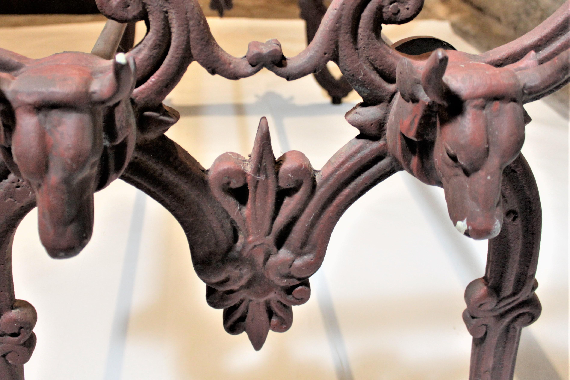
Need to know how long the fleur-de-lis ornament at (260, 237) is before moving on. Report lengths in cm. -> 15.1
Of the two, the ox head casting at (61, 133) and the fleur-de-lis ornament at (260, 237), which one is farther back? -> fleur-de-lis ornament
